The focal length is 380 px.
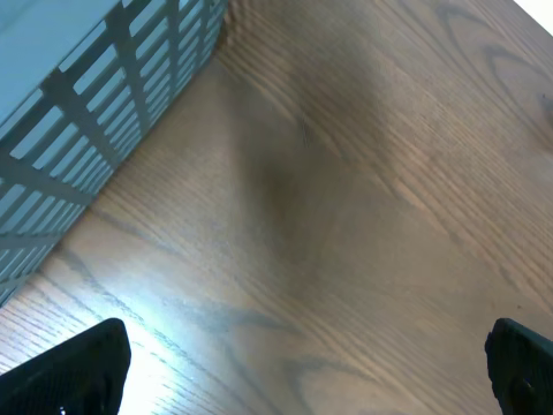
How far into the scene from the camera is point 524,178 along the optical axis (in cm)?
45.7

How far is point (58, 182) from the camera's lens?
0.235 meters

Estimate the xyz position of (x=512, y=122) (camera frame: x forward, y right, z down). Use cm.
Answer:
(46.5, 30.8, -11.1)

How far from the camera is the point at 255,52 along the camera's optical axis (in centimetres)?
41.2

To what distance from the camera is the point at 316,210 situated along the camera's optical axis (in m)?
0.402

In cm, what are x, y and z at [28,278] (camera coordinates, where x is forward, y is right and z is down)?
(33.1, -21.0, 6.0)

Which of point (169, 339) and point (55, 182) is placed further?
point (169, 339)

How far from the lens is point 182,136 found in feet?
1.266

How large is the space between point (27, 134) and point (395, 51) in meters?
0.410

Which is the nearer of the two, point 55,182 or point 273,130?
point 55,182

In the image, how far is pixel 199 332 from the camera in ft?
1.197

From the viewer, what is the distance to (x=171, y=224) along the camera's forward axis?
0.373m

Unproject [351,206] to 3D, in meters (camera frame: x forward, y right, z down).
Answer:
(0.410, 0.084, -0.001)

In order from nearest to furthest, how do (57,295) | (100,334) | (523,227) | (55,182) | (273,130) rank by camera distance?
(100,334) < (55,182) < (57,295) < (273,130) < (523,227)

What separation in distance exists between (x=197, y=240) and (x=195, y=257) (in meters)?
0.017

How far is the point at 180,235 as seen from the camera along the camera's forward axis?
373 millimetres

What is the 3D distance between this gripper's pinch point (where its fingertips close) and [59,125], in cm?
15.9

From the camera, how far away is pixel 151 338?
35.7 centimetres

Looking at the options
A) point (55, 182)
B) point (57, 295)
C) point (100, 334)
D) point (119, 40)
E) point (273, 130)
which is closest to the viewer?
point (100, 334)

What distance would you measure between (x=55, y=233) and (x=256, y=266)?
176 millimetres

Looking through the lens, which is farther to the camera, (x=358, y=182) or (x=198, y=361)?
(x=358, y=182)

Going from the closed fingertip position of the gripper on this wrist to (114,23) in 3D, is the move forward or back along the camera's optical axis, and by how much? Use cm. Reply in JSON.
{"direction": "forward", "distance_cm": 7.2}

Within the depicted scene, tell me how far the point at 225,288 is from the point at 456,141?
32.5 cm

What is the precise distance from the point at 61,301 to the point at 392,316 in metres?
0.325

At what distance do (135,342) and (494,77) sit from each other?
0.524 m

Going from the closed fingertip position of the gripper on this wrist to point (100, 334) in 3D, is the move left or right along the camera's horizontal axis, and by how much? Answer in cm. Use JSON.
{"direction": "left", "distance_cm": 4.6}

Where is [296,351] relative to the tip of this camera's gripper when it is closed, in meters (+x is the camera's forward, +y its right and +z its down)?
(0.284, 0.015, 0.112)
